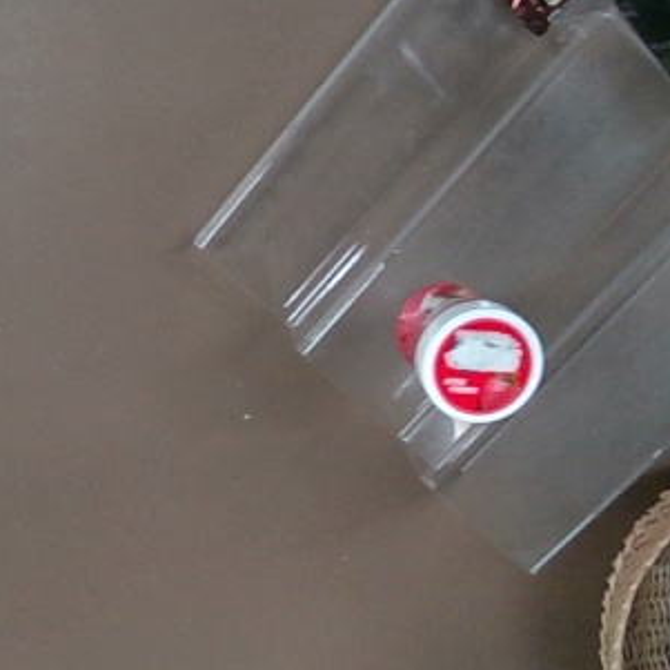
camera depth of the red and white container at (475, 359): 0.39m.
